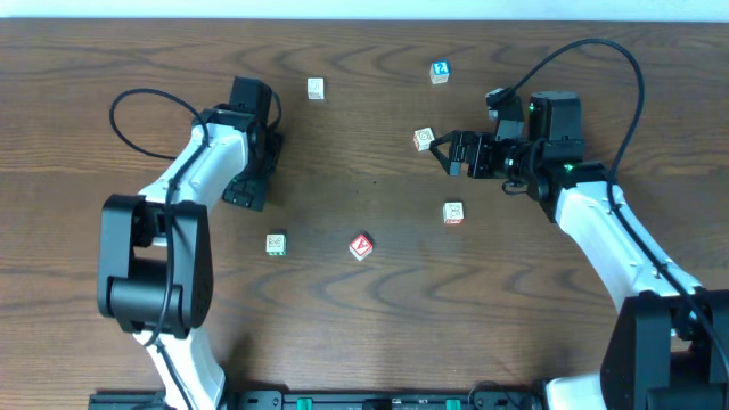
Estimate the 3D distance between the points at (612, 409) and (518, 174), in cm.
33.1
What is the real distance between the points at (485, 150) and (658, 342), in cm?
37.3
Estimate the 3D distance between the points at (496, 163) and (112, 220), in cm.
49.9
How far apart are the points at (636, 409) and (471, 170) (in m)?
0.39
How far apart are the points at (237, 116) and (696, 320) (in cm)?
55.0
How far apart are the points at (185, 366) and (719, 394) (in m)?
0.52
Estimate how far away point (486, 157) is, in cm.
74.6
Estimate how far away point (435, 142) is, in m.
0.80
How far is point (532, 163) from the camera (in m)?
0.69
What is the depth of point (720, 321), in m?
0.43
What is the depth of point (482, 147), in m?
0.73
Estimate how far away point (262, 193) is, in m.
0.84
